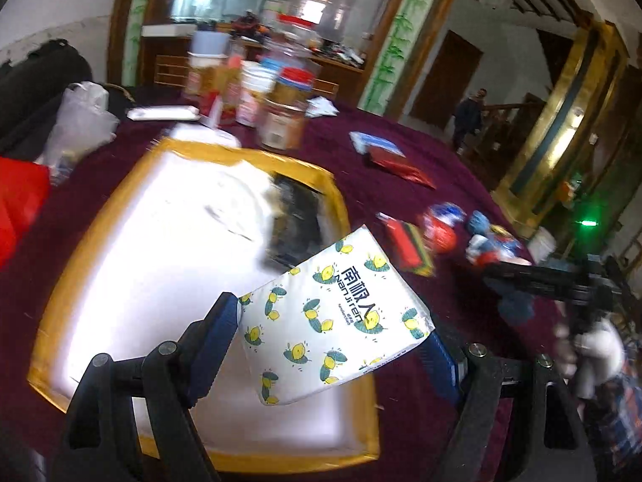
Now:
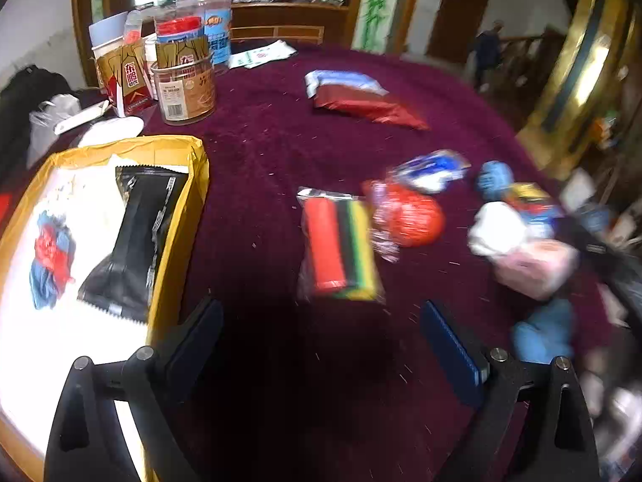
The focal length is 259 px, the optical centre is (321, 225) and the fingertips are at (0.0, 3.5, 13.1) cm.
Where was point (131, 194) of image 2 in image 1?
[290, 196]
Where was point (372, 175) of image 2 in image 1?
[411, 212]
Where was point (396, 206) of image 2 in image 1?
[435, 229]
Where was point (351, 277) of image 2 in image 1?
[422, 261]
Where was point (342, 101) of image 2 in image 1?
[387, 161]
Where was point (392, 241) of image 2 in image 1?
[434, 248]
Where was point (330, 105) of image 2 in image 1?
[379, 162]
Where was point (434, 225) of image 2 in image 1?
[453, 242]
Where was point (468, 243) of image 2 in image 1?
[467, 256]
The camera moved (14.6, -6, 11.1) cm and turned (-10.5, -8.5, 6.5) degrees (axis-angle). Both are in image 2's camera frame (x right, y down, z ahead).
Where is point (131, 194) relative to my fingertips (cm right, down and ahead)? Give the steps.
In image 1: (290, 196)
Lens distortion: too large to triangulate
Estimated depth ≈ 16.1 cm
Right of the camera ≈ -14.8 cm
Down from the camera ≈ -2.5 cm
Offset = (right, down, depth) − fingertips = (-14.8, -2.5, 16.1) − (0.0, 3.5, 13.1) = (-14.8, -6.0, 3.0) cm
Between the fingers? no
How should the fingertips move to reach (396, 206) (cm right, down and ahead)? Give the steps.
In image 1: (435, 229)
Lens distortion: too large to triangulate
Estimated depth ≈ 19.1 cm
Right of the camera ≈ 5.7 cm
Down from the camera ≈ -1.5 cm
Offset = (right, down, depth) − fingertips = (5.7, -1.5, 19.1) − (0.0, 3.5, 13.1) = (5.7, -5.0, 6.0) cm
Between the fingers? no
